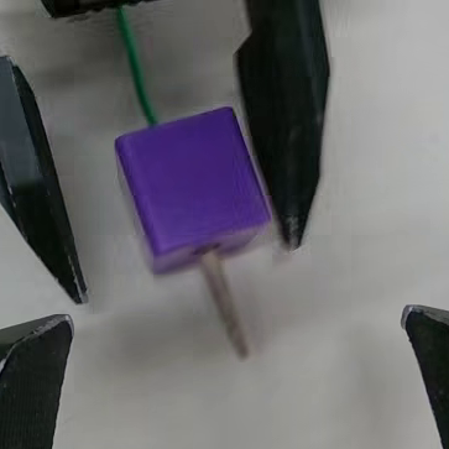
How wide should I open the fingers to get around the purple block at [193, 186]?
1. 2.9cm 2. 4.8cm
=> 1.
